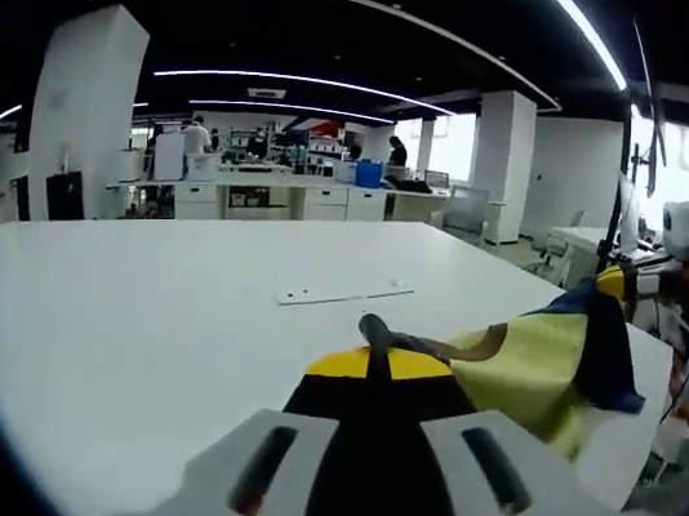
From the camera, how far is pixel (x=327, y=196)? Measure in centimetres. About 241.9 centimetres.
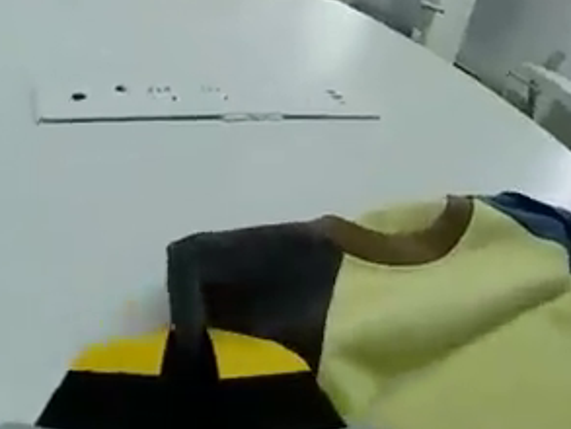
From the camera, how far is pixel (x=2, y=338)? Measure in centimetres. About 11.4 centimetres.
